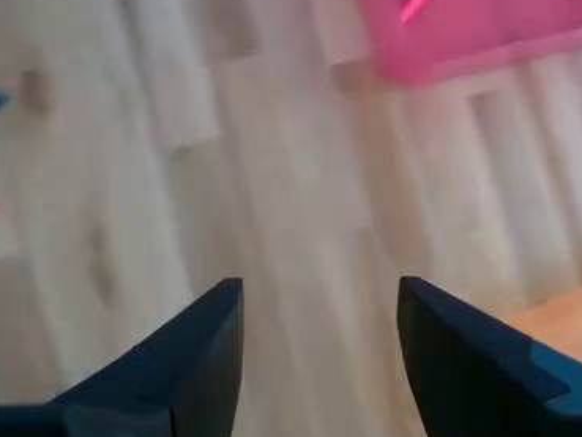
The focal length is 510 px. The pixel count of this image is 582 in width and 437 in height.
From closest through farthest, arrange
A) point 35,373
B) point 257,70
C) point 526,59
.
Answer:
point 35,373
point 257,70
point 526,59

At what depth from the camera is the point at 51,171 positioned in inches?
12.64

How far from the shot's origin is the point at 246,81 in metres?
0.35

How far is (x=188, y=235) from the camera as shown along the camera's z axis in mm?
332

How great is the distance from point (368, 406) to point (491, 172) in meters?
0.18

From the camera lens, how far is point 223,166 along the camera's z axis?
1.113 ft

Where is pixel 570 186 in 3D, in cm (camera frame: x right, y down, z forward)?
(20.4, -2.3, 37.9)

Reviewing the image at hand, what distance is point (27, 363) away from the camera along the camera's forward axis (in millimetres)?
309

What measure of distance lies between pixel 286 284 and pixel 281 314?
0.065 feet

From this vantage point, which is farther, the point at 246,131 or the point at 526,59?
the point at 526,59

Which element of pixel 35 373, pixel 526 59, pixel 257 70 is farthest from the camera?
pixel 526 59

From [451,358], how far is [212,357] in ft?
0.12

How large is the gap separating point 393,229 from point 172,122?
0.544 ft

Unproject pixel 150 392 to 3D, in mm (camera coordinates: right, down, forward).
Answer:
(-17, 21, 61)

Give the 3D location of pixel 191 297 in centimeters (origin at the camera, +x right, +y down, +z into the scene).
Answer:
(-6.4, 5.1, 32.9)

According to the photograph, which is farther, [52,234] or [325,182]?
[325,182]

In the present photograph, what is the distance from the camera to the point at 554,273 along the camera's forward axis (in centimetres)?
37.0

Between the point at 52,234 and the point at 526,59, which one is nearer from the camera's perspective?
the point at 52,234

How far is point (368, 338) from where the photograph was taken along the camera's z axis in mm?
345

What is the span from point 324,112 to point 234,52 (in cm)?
7.4

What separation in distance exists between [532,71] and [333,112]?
0.513ft

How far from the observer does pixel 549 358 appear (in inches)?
2.81

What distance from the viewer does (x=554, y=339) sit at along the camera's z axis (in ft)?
1.20
